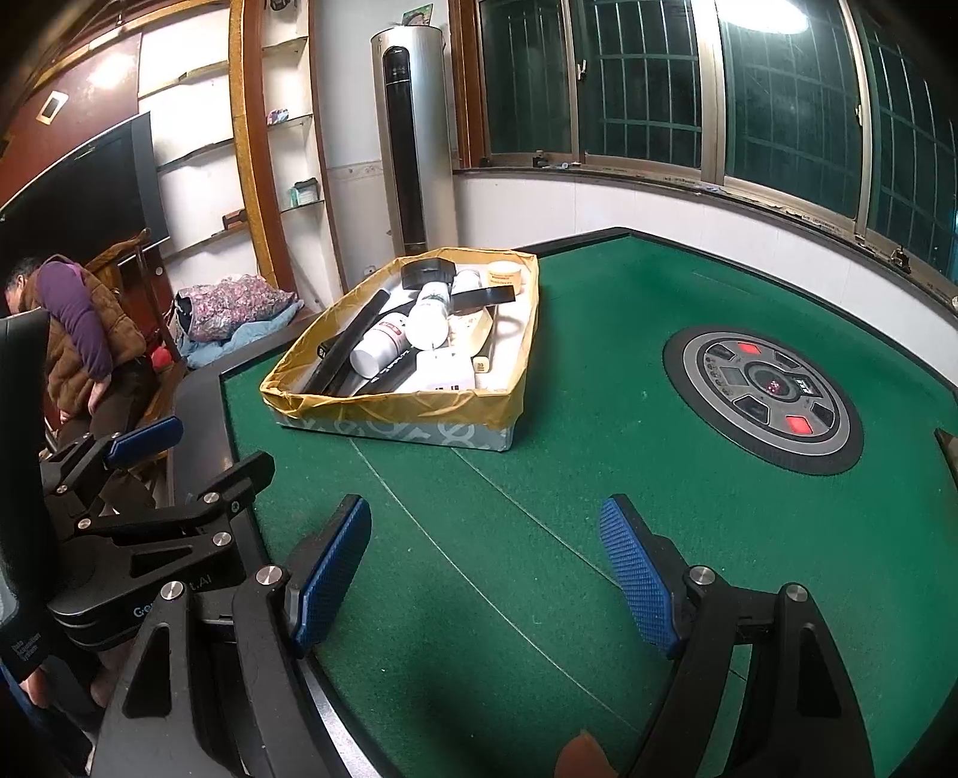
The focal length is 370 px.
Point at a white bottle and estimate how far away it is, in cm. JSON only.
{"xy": [427, 330], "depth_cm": 27.6}
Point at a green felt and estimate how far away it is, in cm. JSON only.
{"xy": [484, 638], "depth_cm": 13.7}
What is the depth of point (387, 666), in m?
0.127
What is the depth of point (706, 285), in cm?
45.3
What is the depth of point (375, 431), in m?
0.234
